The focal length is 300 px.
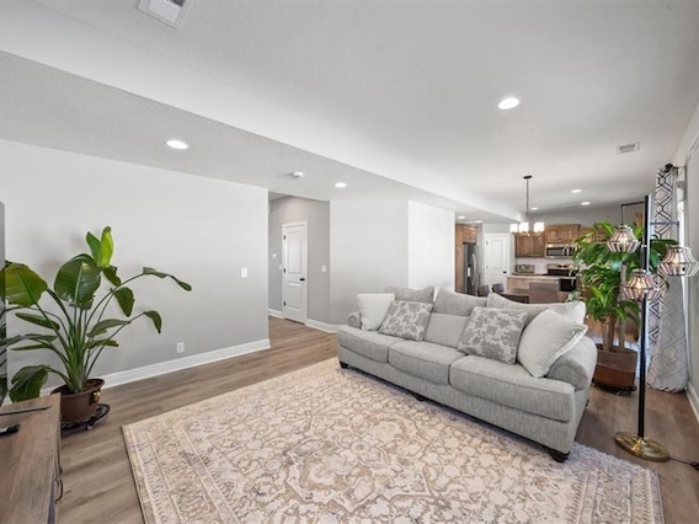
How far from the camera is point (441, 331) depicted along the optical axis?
3.05 metres

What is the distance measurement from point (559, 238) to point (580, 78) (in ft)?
22.0

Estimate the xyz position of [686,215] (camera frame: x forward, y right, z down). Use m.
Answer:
(2.76, 3.24, -0.44)

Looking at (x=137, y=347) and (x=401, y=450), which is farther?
(x=137, y=347)

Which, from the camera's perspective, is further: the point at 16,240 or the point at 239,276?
the point at 239,276

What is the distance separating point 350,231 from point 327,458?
3821 millimetres

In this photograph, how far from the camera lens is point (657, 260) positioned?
8.88 ft

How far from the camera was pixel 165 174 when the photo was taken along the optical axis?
3.58 metres

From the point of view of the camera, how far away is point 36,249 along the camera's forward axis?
2899 mm

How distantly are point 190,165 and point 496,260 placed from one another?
8152 millimetres

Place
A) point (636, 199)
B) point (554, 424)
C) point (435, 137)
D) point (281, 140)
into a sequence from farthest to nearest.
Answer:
point (636, 199), point (435, 137), point (281, 140), point (554, 424)

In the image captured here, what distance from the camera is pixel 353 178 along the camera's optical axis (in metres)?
3.77

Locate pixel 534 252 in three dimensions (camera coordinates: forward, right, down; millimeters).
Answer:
(8076, 5123, -255)

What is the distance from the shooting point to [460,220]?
7812mm

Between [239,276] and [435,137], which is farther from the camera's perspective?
[239,276]

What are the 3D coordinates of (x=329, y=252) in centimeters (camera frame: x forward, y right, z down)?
(541, -36, -17)

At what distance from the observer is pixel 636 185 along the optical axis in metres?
5.03

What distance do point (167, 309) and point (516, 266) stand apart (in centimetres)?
860

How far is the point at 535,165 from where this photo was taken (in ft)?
13.2

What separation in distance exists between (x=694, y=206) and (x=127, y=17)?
14.3 feet

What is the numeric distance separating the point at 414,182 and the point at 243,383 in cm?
329

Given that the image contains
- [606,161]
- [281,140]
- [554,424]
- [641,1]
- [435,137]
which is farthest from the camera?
[606,161]

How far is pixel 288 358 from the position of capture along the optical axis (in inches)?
157
